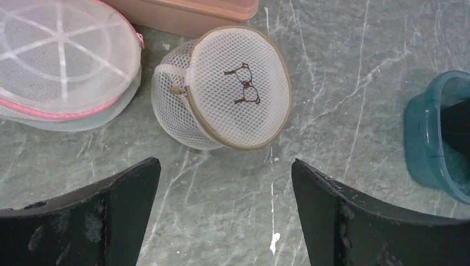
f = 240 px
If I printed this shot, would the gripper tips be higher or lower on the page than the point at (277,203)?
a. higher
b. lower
a
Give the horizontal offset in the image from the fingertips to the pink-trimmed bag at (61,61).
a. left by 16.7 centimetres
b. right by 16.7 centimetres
a
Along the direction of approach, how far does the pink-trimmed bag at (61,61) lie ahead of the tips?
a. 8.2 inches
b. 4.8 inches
b
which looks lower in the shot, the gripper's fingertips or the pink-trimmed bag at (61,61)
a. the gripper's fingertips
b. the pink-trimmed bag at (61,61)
a
